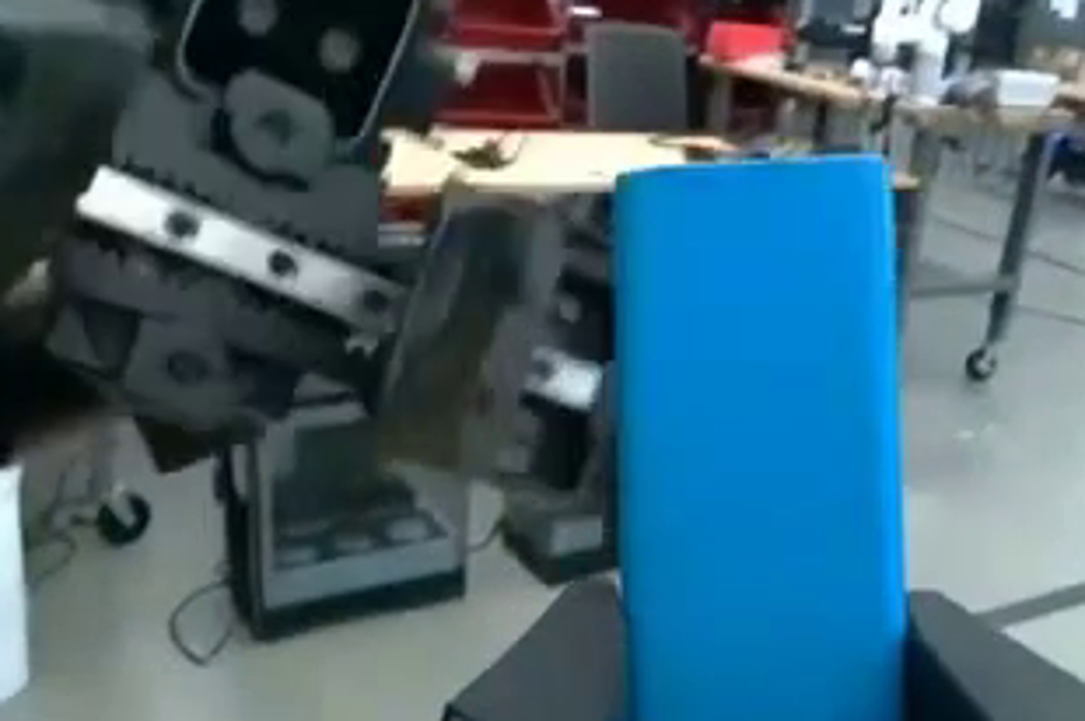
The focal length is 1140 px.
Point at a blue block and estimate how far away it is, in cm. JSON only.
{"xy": [764, 547], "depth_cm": 9.4}
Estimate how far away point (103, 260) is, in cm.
21.3
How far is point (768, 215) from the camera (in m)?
0.096
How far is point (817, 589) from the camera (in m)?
0.094
